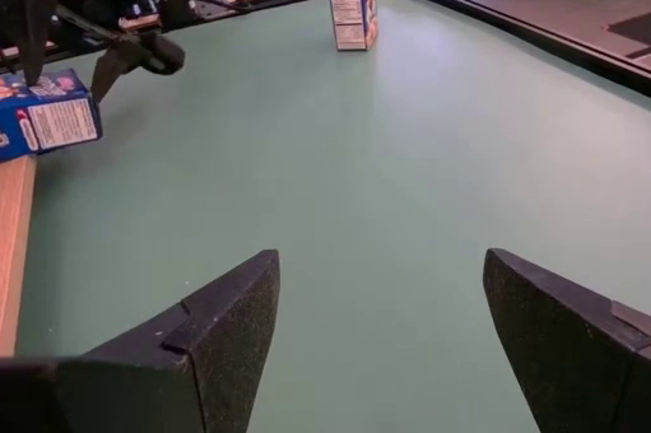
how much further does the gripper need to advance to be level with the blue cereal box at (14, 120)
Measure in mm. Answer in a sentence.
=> The forward offset of the blue cereal box at (14, 120) from the gripper's fingertips along the approach axis is 233 millimeters.
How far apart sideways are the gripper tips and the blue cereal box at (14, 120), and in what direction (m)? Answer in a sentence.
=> The left/right gap between the gripper fingers and the blue cereal box at (14, 120) measures 0.277 meters to the left.
